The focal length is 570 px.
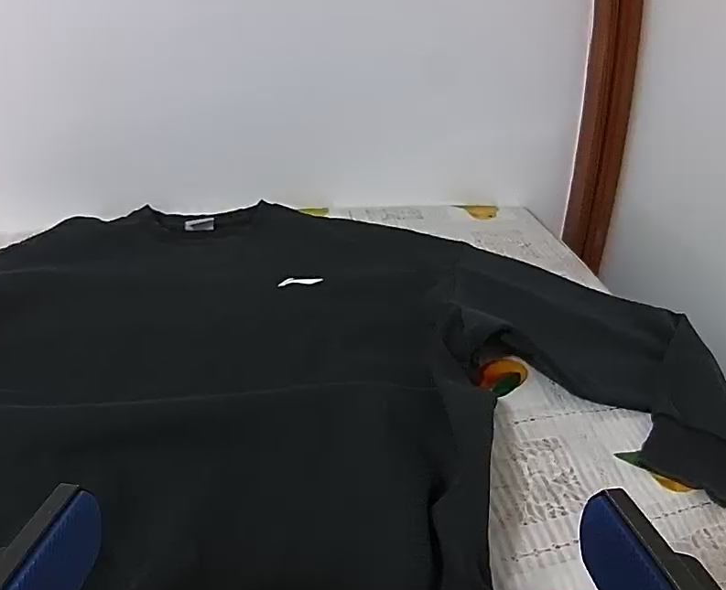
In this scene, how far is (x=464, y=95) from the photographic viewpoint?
2.413 feet

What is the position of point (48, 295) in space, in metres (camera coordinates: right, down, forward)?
(-0.337, -0.003, 0.540)

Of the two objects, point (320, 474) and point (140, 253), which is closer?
point (320, 474)

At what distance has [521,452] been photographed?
412mm

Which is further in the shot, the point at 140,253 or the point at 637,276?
the point at 637,276

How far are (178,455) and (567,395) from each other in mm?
326

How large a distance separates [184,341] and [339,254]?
222 millimetres

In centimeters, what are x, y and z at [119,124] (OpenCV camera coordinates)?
(-31.5, -22.6, 66.4)

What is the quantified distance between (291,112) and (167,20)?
20.3cm

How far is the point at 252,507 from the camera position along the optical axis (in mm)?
349

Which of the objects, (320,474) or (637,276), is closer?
(320,474)

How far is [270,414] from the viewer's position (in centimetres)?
41.4

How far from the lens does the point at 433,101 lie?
0.732m

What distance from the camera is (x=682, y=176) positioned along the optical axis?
2.080ft

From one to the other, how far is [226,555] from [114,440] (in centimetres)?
12.9

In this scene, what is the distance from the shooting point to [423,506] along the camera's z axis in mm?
347

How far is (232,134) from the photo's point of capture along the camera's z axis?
0.705 meters

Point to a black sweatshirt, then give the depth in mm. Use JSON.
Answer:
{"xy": [184, 438], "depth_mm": 387}
